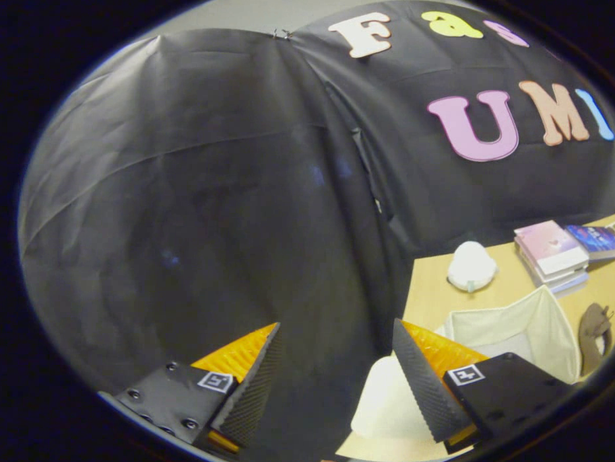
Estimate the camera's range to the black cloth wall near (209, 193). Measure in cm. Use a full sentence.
The black cloth wall near (209, 193) sits 33.2 centimeters from the camera.
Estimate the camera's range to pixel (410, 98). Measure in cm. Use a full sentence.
Pixel (410, 98) sits 59.5 centimeters from the camera.
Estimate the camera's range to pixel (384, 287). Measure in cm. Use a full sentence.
Pixel (384, 287) sits 75.3 centimeters from the camera.
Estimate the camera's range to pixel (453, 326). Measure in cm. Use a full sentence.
Pixel (453, 326) sits 26.3 centimeters from the camera.
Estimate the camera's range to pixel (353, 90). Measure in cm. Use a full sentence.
Pixel (353, 90) sits 66.0 centimeters from the camera.
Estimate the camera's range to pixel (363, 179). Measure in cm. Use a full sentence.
Pixel (363, 179) sits 70.5 centimeters from the camera.
